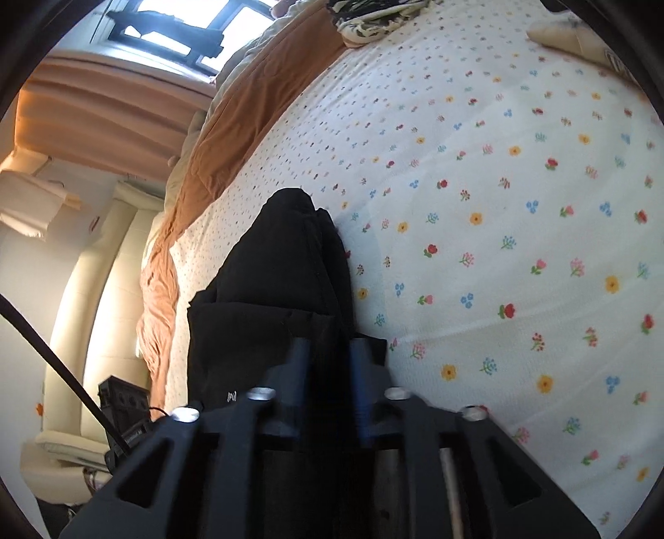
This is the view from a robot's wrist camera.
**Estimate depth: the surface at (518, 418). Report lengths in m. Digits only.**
0.094

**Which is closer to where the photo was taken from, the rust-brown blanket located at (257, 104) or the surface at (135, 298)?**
rust-brown blanket located at (257, 104)

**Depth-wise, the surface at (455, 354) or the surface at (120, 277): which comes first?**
surface at (455, 354)

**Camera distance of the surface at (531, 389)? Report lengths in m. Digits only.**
0.095

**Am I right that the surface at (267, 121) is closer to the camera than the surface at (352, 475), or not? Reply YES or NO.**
NO.

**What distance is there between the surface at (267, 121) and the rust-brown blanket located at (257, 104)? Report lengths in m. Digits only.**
0.064

